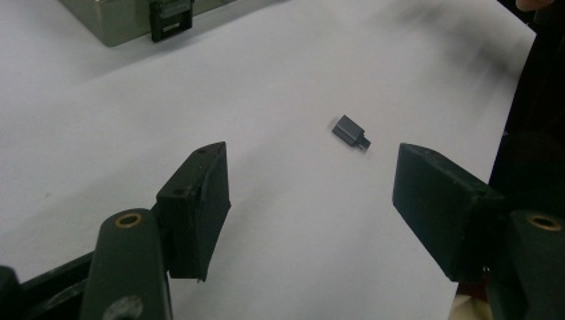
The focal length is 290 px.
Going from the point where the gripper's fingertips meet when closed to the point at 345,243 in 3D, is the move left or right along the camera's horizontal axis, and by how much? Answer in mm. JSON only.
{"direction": "right", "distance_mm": 25}

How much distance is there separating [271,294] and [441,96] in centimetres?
23.1

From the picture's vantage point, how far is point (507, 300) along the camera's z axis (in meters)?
0.06

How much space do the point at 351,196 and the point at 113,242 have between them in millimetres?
137

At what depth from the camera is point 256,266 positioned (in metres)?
0.14

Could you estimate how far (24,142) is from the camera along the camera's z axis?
0.414ft

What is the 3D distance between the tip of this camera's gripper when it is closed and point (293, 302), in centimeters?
6.4

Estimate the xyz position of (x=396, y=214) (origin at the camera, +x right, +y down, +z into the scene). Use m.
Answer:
(0.072, 0.034, 0.180)

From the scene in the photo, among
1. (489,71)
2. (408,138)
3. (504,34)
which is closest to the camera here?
(408,138)

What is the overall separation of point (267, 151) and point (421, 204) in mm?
96

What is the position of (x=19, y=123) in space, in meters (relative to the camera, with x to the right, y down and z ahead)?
(-0.118, -0.016, 0.129)

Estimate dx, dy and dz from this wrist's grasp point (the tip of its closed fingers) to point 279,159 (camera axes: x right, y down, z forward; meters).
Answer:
(-0.012, -0.007, 0.056)

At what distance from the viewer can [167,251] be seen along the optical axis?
71 millimetres

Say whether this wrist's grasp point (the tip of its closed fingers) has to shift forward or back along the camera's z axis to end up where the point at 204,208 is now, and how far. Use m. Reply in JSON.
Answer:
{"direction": "back", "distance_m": 0.034}

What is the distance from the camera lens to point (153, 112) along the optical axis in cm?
15.4

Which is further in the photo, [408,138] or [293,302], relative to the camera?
[408,138]

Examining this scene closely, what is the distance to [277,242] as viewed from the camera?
14.5cm

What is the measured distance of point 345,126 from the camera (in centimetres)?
19.0

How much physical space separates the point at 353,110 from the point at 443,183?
0.14 metres

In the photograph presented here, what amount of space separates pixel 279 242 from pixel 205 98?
9.3cm

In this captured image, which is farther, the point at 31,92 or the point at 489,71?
the point at 489,71

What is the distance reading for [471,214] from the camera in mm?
69

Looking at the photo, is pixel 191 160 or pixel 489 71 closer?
pixel 191 160

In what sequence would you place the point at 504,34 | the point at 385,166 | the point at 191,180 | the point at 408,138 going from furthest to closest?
the point at 504,34 → the point at 408,138 → the point at 385,166 → the point at 191,180

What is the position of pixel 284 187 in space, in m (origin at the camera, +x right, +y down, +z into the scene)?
(0.002, 0.016, 0.161)

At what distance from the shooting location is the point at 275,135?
17.5cm

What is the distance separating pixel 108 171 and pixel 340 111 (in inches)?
5.81
